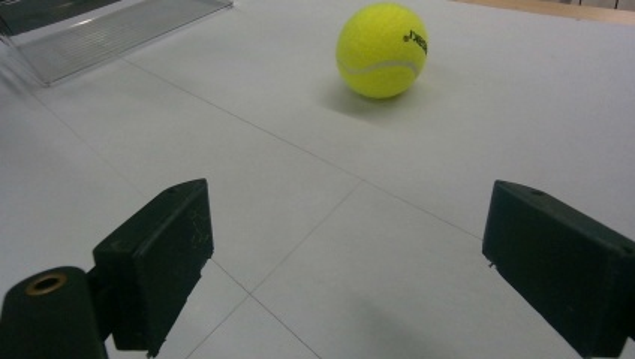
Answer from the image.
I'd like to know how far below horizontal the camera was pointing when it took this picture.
46 deg

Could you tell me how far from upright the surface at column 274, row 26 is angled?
90 deg

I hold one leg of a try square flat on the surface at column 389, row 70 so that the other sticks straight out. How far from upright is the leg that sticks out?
85 deg

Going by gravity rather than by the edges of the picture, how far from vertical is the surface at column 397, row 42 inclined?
33 deg

